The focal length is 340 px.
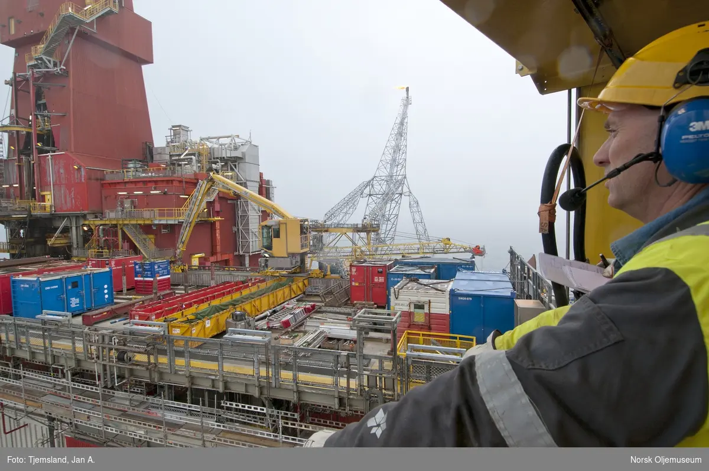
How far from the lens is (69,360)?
11078mm

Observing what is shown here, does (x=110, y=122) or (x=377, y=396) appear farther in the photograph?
(x=110, y=122)

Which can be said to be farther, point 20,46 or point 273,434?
point 20,46

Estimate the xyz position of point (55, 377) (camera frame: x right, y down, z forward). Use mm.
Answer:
(-10600, 5054, 11977)

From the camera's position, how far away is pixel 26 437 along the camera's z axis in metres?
12.0

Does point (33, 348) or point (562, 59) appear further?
point (33, 348)

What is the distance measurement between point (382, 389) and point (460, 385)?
7730mm

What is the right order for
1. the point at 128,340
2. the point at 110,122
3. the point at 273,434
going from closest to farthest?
1. the point at 273,434
2. the point at 128,340
3. the point at 110,122

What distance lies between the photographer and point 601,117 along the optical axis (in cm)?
390

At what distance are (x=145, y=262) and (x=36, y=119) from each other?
21.7 metres

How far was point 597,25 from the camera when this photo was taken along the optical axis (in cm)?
285

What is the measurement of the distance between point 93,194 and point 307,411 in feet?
97.5

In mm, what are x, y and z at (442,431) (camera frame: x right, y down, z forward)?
(263, 586, 1011)

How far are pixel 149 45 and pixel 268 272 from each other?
31723mm

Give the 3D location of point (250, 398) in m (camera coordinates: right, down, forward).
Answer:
(-3.34, 5.20, 10.80)

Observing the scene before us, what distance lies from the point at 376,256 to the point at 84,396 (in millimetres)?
29776

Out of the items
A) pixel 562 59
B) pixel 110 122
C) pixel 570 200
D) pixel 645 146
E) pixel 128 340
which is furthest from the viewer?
pixel 110 122

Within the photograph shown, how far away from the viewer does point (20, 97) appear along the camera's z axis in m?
32.4

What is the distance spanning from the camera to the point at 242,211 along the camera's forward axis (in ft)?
116

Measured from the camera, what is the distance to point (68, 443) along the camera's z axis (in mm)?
10266

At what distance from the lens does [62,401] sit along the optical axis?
394 inches

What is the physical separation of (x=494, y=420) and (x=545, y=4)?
10.4 feet

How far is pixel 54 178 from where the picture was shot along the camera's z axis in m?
29.3
